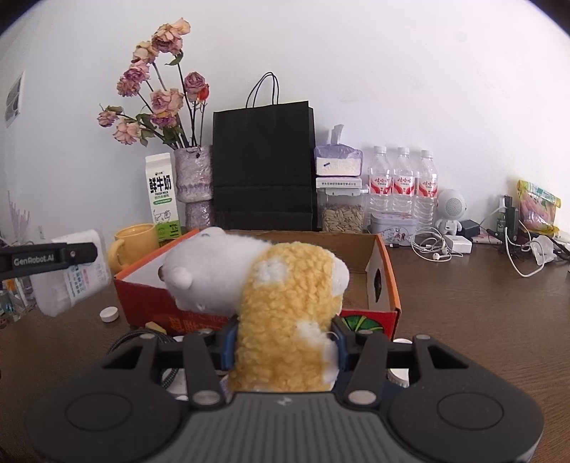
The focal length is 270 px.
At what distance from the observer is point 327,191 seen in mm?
567

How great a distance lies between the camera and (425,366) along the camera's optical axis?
6.6cm

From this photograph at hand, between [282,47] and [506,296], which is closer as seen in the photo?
[506,296]

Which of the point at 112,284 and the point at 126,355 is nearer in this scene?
the point at 126,355

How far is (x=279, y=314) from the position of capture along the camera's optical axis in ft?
0.38

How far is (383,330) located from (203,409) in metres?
0.20

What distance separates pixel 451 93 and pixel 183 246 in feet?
2.51

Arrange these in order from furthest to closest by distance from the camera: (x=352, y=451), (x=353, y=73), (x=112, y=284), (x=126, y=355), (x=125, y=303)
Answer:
(x=353, y=73)
(x=112, y=284)
(x=125, y=303)
(x=126, y=355)
(x=352, y=451)

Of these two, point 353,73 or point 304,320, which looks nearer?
point 304,320

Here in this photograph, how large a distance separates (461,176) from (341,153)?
14.59 inches

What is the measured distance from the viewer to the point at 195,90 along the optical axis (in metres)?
0.49

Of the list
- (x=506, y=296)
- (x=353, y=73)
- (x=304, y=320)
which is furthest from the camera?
(x=353, y=73)

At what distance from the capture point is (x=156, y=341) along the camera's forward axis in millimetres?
81

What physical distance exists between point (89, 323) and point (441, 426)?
1.405ft

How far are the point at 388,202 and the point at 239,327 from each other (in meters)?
0.60

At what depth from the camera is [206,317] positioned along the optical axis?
260 millimetres

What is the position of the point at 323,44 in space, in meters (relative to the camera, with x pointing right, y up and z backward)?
(0.101, 0.579, -0.541)

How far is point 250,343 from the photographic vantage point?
10.9 cm

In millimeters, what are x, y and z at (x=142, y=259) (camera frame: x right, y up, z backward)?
(-205, -3, -341)

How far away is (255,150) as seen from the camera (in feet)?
1.96

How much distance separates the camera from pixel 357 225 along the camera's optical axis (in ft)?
1.96

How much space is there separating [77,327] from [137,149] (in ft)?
2.34

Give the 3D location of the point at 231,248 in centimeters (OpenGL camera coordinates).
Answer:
(-3.1, 0.5, -14.7)
